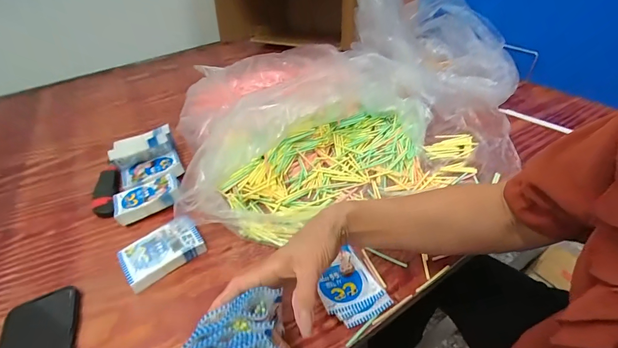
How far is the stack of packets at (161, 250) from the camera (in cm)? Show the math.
Edge pixels: (124, 275), (197, 229)
Actual size ≈ 12.5 cm
Size in pixels = sqrt((197 - 124)^2 + (275 - 229)^2) = 86 px
Focal length ≈ 300 px
Depth = focal length * actual size / size in pixels = 300 * 12.5 / 86 = 43.6 cm
